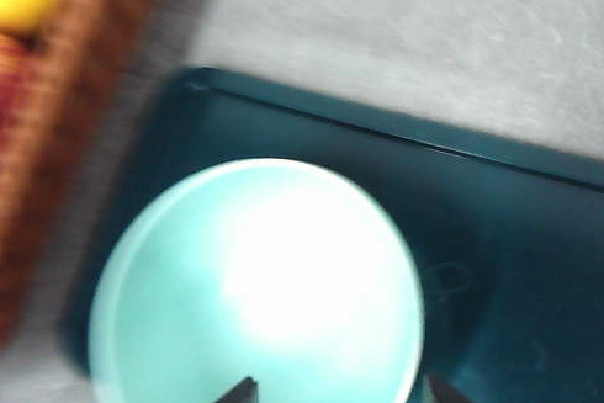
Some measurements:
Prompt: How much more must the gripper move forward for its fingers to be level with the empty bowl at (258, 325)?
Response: 12.0 centimetres

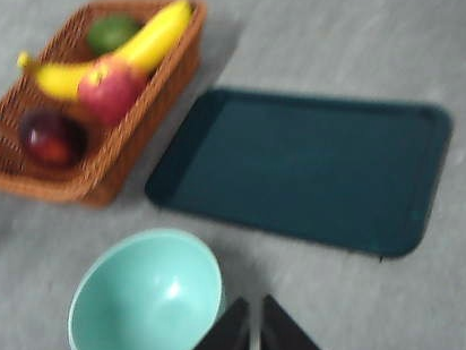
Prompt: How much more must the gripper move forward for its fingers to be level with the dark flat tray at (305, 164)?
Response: 34.7 centimetres

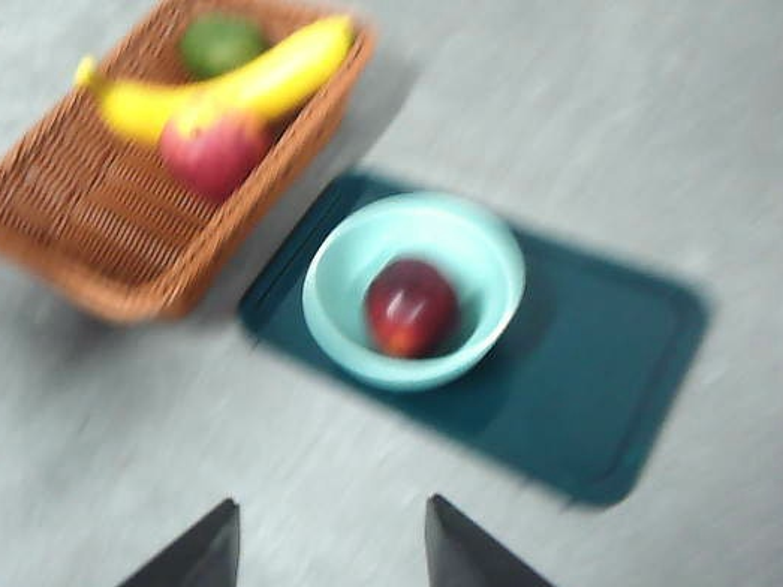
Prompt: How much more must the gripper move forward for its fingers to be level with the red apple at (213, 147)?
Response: 36.5 centimetres

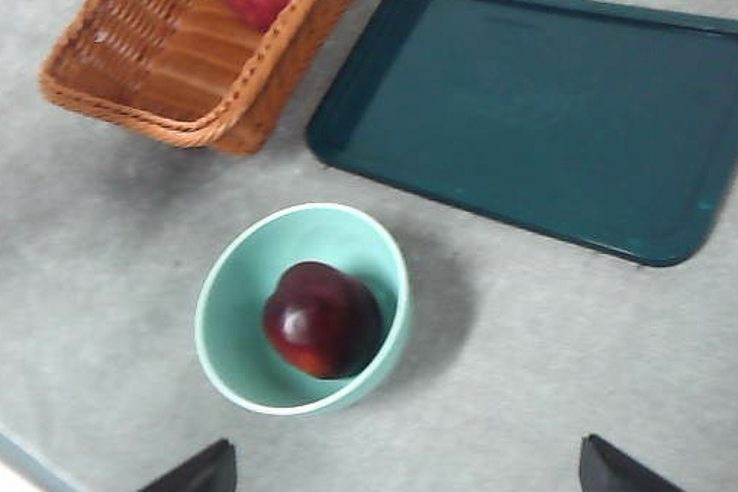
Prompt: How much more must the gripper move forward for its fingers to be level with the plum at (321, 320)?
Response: 19.8 centimetres

